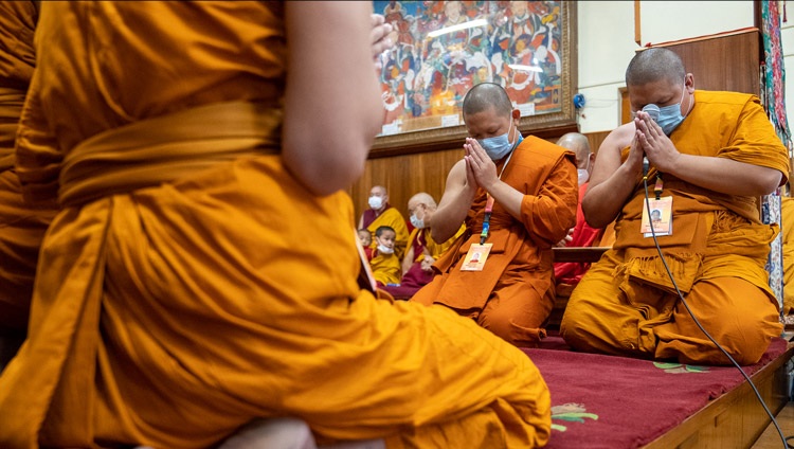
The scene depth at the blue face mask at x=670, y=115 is 3.20m.
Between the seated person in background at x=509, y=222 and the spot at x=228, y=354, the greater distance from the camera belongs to the seated person in background at x=509, y=222.
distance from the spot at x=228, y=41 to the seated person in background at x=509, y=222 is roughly 1.87m
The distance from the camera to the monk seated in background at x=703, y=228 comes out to 3.13m.
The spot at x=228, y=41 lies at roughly 1.77m from the camera.
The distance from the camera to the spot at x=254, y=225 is 1.78m.
